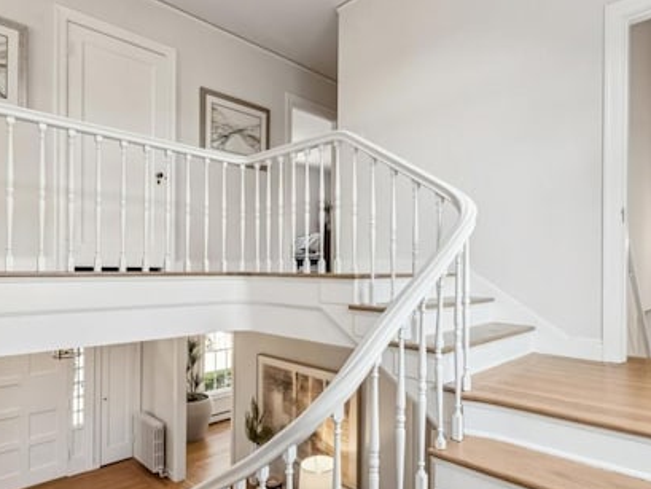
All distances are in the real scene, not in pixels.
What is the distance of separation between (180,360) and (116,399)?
1.02 meters

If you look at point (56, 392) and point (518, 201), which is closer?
point (518, 201)

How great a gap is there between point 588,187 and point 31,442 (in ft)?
18.2

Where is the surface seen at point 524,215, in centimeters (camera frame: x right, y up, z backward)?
(131, 18, -280)

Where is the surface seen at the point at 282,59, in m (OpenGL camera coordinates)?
(-0.50, 2.16, -5.23)

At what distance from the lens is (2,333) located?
6.88 ft

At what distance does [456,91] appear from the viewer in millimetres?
3238

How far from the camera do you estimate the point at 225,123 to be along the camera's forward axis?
4.66 meters

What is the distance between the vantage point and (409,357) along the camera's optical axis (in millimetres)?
1860

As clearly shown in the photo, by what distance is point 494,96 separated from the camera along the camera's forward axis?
301 cm

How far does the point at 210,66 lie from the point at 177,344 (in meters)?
2.98

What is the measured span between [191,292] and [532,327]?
2150 mm

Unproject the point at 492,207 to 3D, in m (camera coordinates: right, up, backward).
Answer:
(1.16, 0.24, -2.95)

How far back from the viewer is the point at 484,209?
9.80 feet

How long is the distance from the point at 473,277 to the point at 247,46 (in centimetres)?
361

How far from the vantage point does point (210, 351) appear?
22.6 feet

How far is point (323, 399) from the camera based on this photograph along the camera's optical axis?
1.24 meters

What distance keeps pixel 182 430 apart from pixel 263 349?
1.51 meters

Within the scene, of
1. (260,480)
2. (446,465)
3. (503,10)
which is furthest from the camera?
(503,10)

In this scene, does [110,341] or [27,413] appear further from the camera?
[27,413]

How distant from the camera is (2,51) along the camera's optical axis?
3341mm

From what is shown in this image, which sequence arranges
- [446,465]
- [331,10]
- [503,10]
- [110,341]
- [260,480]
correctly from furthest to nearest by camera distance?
[331,10] → [503,10] → [110,341] → [446,465] → [260,480]

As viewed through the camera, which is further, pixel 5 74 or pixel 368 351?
pixel 5 74
